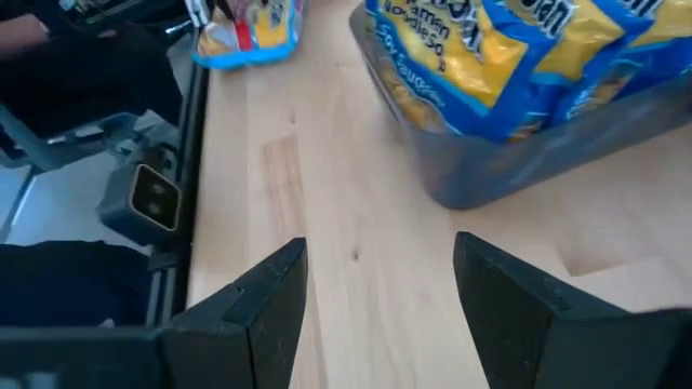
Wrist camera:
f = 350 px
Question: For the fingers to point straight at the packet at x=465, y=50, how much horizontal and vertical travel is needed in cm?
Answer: 4.5 cm right, then 6.1 cm up.

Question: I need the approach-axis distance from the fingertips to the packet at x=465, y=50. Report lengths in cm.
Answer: Around 7.8 cm.

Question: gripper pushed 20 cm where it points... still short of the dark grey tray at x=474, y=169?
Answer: Nope.

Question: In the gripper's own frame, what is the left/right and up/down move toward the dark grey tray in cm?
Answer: 5.7 cm right, then 0.4 cm up.

